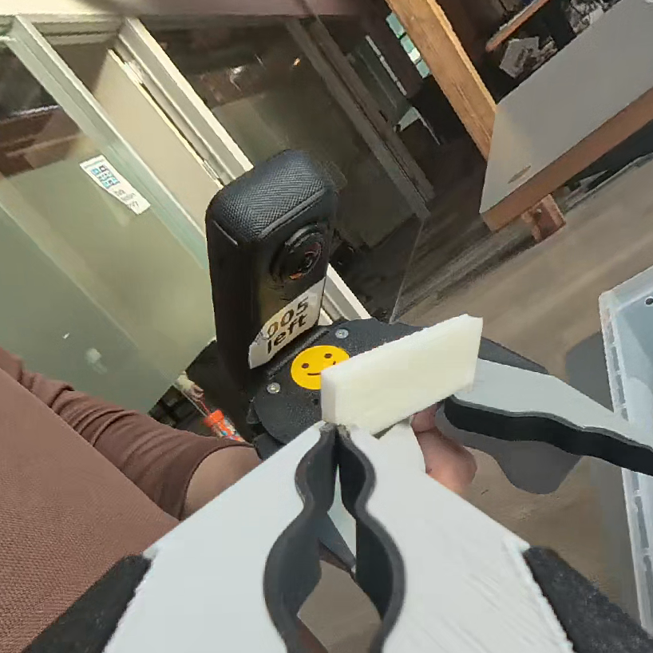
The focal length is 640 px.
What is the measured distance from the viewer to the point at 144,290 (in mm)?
2834

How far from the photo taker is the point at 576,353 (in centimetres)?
91.8

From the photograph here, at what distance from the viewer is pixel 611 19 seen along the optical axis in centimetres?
169.5

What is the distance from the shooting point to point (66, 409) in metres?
0.438
